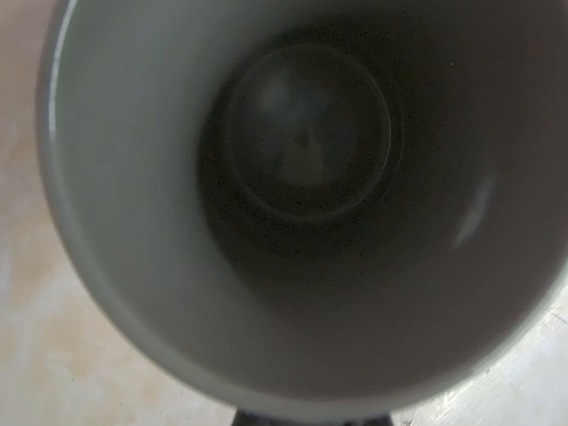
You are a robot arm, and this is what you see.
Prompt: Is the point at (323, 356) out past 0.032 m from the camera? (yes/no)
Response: yes

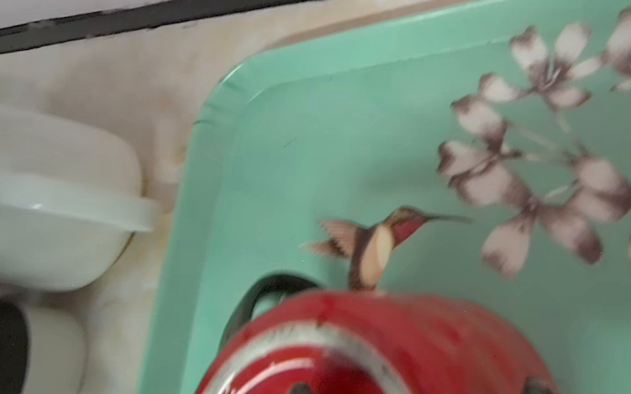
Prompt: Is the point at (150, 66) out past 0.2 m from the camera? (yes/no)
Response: yes

